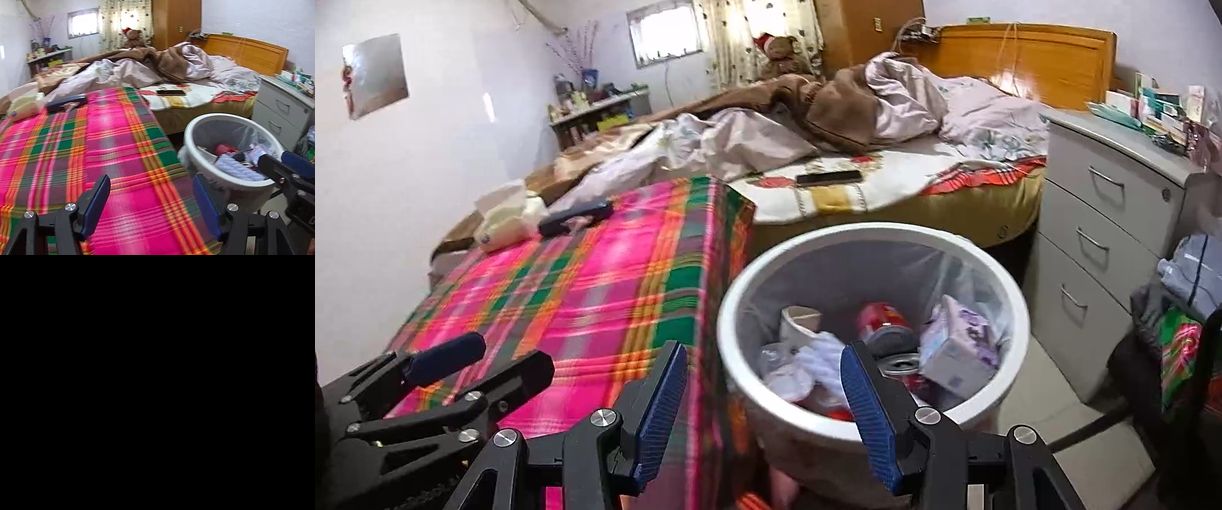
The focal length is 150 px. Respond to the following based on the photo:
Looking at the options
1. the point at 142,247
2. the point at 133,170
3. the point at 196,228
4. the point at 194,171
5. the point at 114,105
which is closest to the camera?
the point at 142,247

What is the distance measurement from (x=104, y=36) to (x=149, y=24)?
78.6cm

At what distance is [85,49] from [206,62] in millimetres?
2160

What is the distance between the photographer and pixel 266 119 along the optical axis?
0.745 m

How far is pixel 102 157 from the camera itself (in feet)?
0.823

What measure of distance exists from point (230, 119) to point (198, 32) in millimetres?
1876

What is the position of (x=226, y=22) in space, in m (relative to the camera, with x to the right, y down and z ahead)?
(0.805, -1.236, 1.336)

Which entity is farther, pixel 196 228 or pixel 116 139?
pixel 116 139

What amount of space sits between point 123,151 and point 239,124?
1.008 feet

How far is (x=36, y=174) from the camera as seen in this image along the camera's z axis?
202mm

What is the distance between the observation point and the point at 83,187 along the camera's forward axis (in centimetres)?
19.4

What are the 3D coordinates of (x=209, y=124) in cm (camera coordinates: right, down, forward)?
(13.4, -0.8, 37.7)

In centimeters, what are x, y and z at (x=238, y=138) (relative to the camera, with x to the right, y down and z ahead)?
(22.5, 2.8, 38.0)

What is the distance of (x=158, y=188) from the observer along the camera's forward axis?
0.203 metres

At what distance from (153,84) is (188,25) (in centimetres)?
149.2

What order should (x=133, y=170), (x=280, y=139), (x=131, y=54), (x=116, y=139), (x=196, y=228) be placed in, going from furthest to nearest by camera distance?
(x=131, y=54) > (x=280, y=139) > (x=116, y=139) > (x=133, y=170) > (x=196, y=228)

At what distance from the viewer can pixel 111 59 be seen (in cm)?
86.2

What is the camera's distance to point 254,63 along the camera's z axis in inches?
41.18

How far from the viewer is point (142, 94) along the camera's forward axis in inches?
31.26

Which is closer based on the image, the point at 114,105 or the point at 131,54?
the point at 114,105

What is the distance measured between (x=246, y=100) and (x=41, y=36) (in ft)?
9.993

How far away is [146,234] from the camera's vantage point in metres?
0.144

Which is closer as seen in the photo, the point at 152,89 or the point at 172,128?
the point at 172,128
